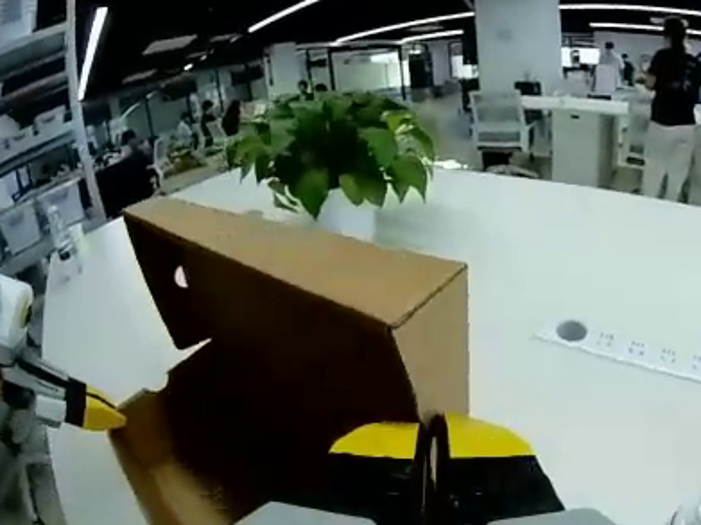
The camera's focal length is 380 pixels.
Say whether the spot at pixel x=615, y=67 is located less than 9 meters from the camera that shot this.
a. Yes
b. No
a. Yes

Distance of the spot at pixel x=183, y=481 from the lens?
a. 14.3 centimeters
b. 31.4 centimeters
b. 31.4 centimeters

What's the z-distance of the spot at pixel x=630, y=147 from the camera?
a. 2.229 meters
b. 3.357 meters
a. 2.229 meters

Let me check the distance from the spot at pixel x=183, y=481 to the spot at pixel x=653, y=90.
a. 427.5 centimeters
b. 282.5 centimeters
b. 282.5 centimeters

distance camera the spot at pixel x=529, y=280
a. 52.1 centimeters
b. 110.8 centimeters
a. 52.1 centimeters

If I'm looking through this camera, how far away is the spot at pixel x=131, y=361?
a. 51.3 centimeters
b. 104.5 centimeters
a. 51.3 centimeters

